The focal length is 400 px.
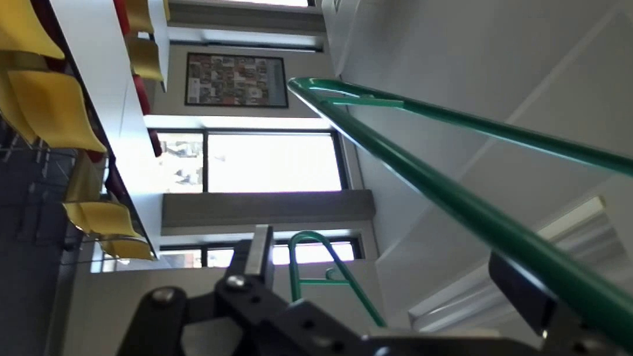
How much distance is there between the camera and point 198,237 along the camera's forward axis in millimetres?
4078

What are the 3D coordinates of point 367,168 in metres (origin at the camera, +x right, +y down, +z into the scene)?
(0.575, -0.100, 4.553)

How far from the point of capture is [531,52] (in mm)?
1698

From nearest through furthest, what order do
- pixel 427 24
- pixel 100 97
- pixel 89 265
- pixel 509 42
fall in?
pixel 509 42, pixel 100 97, pixel 427 24, pixel 89 265

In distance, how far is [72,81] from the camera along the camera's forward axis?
5.384 feet

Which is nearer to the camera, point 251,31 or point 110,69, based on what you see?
point 110,69

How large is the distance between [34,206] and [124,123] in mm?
1125

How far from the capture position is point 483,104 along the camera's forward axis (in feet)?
6.61

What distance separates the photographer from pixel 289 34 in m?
5.61

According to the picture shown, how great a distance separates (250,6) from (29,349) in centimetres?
474.8

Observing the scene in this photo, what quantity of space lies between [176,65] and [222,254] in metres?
2.82

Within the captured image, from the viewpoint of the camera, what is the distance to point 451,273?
2.07 metres

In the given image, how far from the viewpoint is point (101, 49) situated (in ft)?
6.79

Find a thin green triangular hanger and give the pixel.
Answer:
(459, 206)

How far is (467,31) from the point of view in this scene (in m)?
2.14

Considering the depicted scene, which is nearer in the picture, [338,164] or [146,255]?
[146,255]

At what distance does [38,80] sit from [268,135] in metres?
3.60

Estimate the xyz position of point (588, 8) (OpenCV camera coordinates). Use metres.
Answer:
(0.930, -0.581, 1.428)
